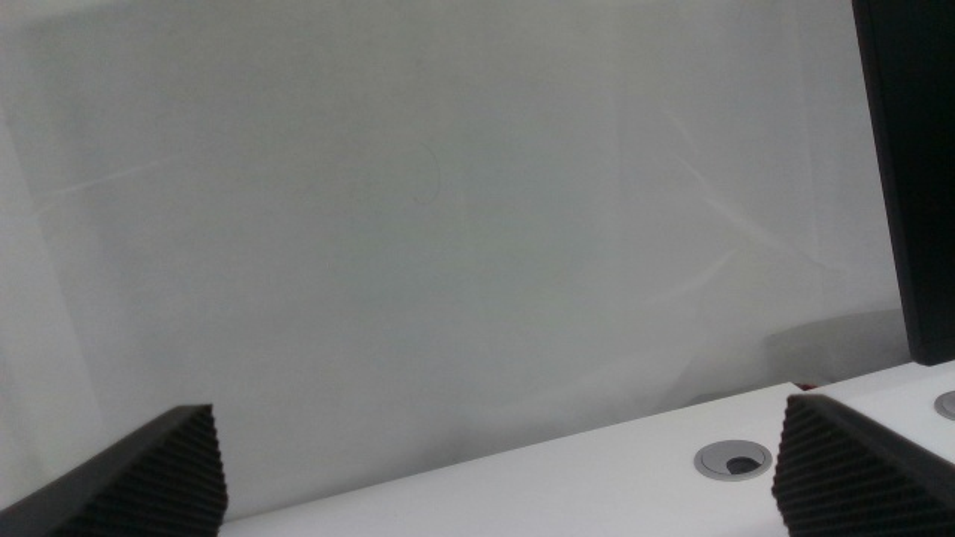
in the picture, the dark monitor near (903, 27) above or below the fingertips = above
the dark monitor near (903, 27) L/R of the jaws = right
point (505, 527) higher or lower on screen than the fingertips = lower
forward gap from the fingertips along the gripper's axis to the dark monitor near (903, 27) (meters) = 0.325
